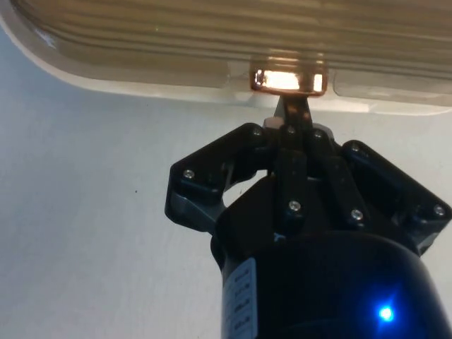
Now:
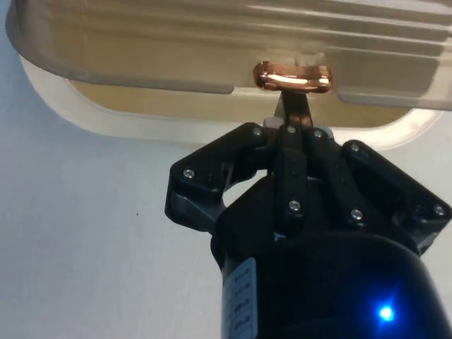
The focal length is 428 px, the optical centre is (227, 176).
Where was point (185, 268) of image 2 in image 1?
[187, 249]
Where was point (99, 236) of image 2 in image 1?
[94, 215]
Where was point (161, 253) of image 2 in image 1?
[161, 234]
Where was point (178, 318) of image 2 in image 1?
[179, 302]
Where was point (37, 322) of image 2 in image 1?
[30, 305]
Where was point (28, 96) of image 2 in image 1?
[12, 61]
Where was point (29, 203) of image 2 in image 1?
[17, 179]
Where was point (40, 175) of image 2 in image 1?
[28, 149]
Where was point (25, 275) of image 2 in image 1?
[16, 256]
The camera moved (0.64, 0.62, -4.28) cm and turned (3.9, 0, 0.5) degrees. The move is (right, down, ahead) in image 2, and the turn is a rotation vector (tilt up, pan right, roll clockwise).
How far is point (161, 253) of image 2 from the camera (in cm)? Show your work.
Match in image 1: (161, 234)
Lens distortion: small
With the camera's turn undone = (161, 234) rotated by (-3.9, 0, -0.5) degrees = (161, 265)
Parallax in y = 265 - 253 = 12 px
Pixels from centre = 265 - 176 = 89 px
Depth = (focal length * move down - pixels from centre * move ahead) / parallax = (428 * 0.62 - 89 * (-4.28)) / 12 = (265.36 - (-380.92)) / 12 = 646.28 / 12 = 53.9 cm
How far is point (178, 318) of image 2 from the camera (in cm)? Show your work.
Match in image 1: (179, 302)
Lens distortion: small
With the camera's turn undone = (179, 302) rotated by (-3.9, 0, -0.5) degrees = (179, 335)
Parallax in y = 335 - 318 = 17 px
Pixels from centre = 335 - 176 = 159 px
Depth = (focal length * move down - pixels from centre * move ahead) / parallax = (428 * 0.62 - 159 * (-4.28)) / 17 = (265.36 - (-680.52)) / 17 = 945.88 / 17 = 55.6 cm
